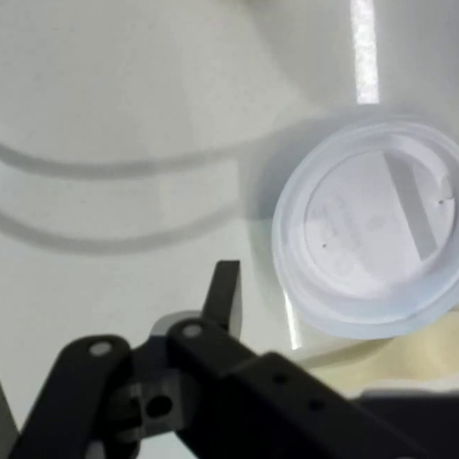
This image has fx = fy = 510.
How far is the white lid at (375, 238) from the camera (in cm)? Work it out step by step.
Real size ≈ 9.8 cm
Edge pixels: (319, 329), (442, 132)
Size in pixels = √((442 - 319)² + (329 - 132)²) = 232 px
Distance from the camera = focal length × real size / size in pixels = 510 × 9.8 / 232 = 21.5 cm
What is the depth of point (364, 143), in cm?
20.7
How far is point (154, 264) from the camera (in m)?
0.210
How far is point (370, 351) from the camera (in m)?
0.235
